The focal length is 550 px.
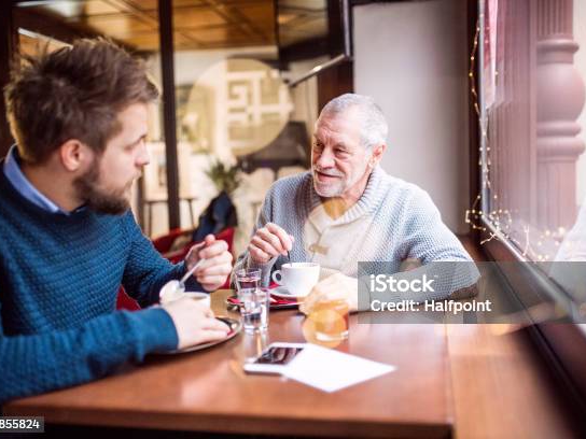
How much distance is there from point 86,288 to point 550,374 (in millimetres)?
1060

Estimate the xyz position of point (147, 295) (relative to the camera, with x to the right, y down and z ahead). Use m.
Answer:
(-0.37, 0.19, 1.41)

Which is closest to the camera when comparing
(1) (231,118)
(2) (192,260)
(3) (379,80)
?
(2) (192,260)

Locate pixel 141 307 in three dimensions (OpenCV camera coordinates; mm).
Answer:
(-402, 233, 1473)

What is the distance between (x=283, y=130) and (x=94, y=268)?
4378 mm

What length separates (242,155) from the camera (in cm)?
579

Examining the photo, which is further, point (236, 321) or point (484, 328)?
point (484, 328)

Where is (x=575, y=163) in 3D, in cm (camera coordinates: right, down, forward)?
(91, -18, 177)

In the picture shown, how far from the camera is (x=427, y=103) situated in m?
3.01

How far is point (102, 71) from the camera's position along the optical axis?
1070 mm

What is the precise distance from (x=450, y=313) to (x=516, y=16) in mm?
1307

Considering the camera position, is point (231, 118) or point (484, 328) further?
point (231, 118)

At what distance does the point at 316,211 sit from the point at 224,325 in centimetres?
78

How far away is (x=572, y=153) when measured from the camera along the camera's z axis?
177 centimetres

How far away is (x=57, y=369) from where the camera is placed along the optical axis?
0.86m

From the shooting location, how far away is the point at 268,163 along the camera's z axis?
5.51 m

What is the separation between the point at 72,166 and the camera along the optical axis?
42.8 inches

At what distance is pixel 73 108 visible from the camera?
1.06 meters

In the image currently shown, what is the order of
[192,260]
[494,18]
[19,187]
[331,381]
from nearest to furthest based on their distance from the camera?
[331,381] → [19,187] → [192,260] → [494,18]

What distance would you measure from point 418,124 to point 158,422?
2531mm

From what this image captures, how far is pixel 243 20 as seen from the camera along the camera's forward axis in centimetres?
497

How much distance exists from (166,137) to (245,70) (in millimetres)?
2147
